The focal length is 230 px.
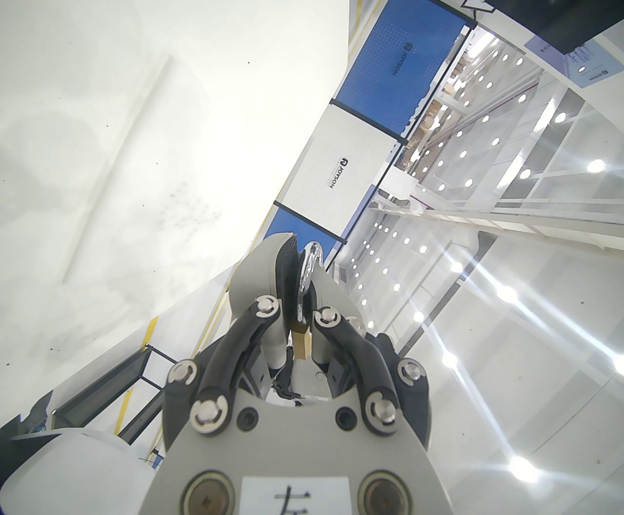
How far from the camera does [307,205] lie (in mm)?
3193

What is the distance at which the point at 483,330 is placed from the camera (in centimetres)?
654.3

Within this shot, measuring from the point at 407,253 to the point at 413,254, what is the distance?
1.020 ft

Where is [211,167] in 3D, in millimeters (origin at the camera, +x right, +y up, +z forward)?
(-112, 111, 280)

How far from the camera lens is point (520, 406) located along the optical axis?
205.39 inches

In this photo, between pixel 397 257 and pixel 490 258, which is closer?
pixel 490 258

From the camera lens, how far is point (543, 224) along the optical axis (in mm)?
5150

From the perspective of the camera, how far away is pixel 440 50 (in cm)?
241.7

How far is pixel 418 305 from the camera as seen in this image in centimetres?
837.6

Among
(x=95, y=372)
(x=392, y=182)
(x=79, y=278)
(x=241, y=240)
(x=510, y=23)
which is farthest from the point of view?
(x=392, y=182)

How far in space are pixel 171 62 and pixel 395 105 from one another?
3222 millimetres

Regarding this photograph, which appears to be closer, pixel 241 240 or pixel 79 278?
pixel 79 278

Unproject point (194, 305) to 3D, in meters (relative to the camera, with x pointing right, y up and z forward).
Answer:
(-1.364, -0.580, 2.875)

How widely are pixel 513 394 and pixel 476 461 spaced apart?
6.811ft

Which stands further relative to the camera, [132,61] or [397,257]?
[397,257]

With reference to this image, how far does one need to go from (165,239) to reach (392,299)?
10.003m

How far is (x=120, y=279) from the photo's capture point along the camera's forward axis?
0.245 meters

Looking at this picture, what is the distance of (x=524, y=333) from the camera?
560.5 cm

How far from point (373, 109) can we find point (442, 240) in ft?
23.419

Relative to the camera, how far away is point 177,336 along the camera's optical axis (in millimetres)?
2927

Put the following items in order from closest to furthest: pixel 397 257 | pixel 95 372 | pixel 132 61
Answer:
pixel 132 61 → pixel 95 372 → pixel 397 257

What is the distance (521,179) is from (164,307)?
29.663 ft

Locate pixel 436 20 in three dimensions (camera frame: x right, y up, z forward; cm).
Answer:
(146.2, 262.4, 233.3)
